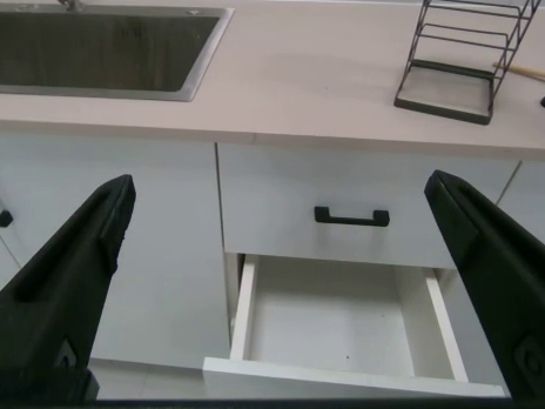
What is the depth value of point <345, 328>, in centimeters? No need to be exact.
Maybe 72 centimeters.
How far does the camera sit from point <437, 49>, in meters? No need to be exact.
0.69 meters.
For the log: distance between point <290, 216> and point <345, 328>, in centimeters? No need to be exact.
The distance is about 29 centimeters.
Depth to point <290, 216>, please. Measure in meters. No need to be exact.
0.56 meters, roughly.
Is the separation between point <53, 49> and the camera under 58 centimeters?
No.
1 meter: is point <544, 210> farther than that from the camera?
No.
